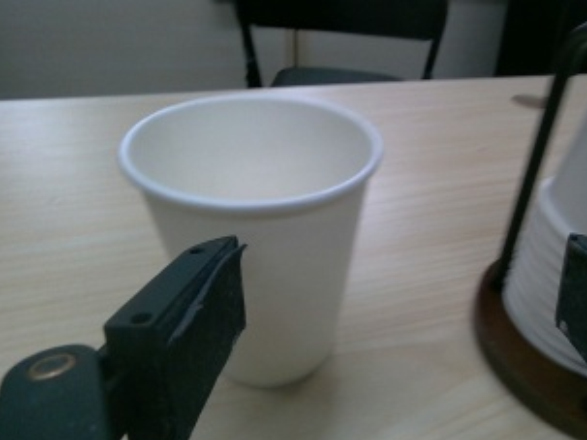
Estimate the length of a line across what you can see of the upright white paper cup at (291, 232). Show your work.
Real size: about 9.2 cm
Edges: (223, 97), (336, 320)
Size in pixels = sqrt((336 - 223)^2 + (320 - 97)^2) = 250 px
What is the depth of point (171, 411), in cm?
6.5
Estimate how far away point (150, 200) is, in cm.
10.8
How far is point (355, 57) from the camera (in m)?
1.509
